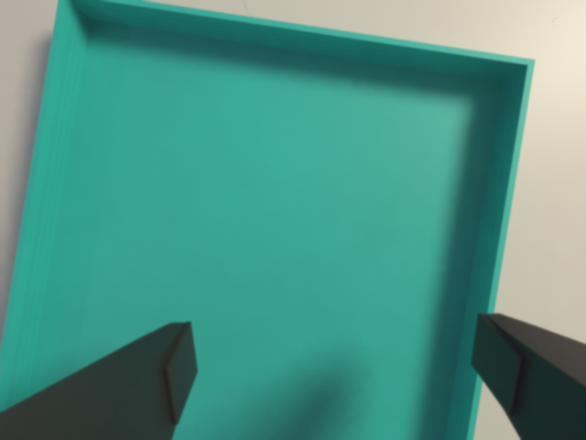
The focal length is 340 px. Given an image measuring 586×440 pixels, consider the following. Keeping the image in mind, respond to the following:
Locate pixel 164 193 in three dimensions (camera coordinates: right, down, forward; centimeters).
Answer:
(-5.3, -1.1, 14.1)

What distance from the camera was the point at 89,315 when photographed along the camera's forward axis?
0.14m

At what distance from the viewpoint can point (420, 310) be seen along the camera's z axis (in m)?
0.14

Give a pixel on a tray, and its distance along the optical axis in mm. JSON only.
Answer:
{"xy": [267, 217], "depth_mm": 140}

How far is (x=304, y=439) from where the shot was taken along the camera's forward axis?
5.49 inches

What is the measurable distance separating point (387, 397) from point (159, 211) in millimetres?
120

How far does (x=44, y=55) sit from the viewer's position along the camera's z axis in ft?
0.48

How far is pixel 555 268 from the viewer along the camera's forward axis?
140 mm

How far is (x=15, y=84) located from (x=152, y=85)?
61 mm

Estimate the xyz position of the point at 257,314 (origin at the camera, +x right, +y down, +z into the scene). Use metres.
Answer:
(-0.014, 0.039, 0.140)

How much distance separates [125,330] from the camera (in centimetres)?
14.1

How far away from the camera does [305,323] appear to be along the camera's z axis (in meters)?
0.14

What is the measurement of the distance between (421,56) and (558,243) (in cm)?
9.4

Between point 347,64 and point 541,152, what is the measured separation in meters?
0.09

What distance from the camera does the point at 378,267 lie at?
5.48 inches
